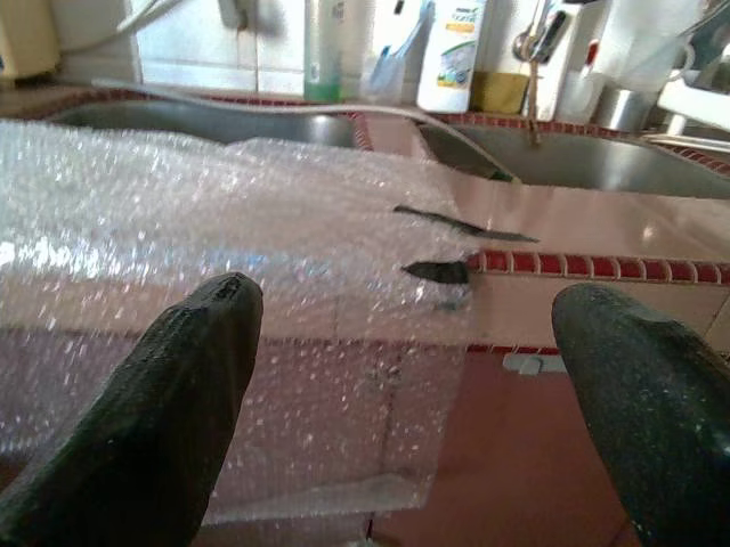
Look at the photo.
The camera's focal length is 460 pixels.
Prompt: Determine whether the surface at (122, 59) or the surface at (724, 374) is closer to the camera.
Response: The surface at (724, 374).

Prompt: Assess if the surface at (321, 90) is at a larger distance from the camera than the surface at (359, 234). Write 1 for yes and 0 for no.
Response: 1

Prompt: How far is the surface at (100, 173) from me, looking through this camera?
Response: 32.1 cm.

